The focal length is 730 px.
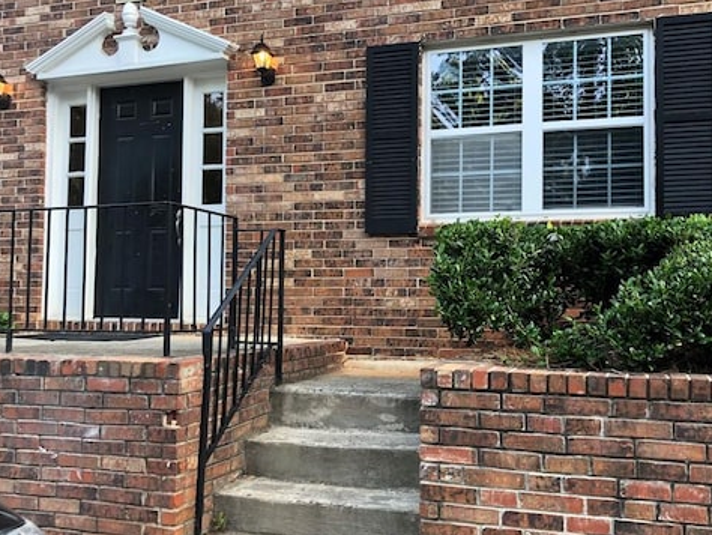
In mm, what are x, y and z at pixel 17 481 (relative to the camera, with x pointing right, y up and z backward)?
(-1693, -1072, -3692)

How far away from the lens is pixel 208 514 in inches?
142

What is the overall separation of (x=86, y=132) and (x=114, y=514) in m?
4.06

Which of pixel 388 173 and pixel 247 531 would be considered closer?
pixel 247 531

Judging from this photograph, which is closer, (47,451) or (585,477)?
(585,477)

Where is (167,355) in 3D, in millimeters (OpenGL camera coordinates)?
(-933, -436, -3641)

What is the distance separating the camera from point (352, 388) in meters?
4.21

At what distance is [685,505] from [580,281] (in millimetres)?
1310

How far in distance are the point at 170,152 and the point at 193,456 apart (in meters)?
3.45

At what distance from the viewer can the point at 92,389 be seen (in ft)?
11.8

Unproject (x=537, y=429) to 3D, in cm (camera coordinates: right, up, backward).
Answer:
(72, -64, -285)

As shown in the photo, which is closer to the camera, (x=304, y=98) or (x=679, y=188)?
(x=679, y=188)

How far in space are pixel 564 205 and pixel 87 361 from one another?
3.35m

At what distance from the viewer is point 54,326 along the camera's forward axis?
20.5ft

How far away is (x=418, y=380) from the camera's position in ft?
15.0

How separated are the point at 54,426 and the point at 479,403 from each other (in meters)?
2.12

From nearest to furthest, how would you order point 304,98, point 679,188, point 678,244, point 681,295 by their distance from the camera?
point 681,295 < point 678,244 < point 679,188 < point 304,98

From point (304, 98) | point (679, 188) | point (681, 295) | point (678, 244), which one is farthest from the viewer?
point (304, 98)

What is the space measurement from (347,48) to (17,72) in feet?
10.2

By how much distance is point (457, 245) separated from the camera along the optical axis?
3.58 metres

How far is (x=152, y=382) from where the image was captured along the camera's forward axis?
3483 millimetres

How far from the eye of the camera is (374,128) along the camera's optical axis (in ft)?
18.1

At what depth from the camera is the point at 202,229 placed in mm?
6223
